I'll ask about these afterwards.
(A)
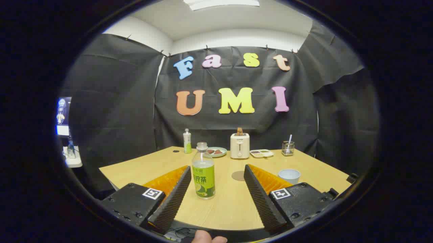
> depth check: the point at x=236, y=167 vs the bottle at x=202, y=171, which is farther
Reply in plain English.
For the point at x=236, y=167 versus the bottle at x=202, y=171, the deeper object is the point at x=236, y=167.
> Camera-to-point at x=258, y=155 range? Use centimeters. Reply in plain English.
From where the picture was taken, the point at x=258, y=155 is about 64.6 cm away.
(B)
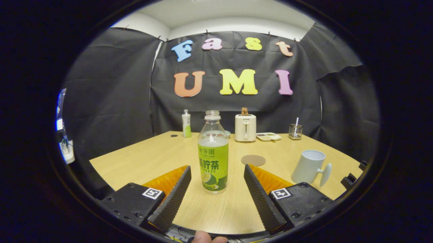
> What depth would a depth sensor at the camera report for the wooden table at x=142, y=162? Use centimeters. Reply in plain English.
The wooden table at x=142, y=162 is at a depth of 29.6 cm.
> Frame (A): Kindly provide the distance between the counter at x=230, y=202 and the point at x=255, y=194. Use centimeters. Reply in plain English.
The real-world distance between the counter at x=230, y=202 and the point at x=255, y=194 is approximately 22.1 cm.
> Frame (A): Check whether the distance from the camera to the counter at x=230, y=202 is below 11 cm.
no
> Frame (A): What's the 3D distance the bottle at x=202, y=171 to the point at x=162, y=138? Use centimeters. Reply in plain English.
distance from the bottle at x=202, y=171 to the point at x=162, y=138 is roughly 94.9 cm
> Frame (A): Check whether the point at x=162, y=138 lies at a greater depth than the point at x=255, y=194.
yes
